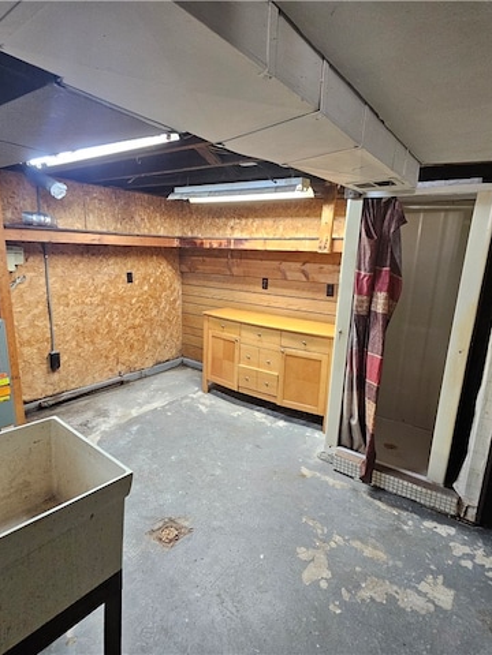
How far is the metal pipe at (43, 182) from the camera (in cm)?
298.6
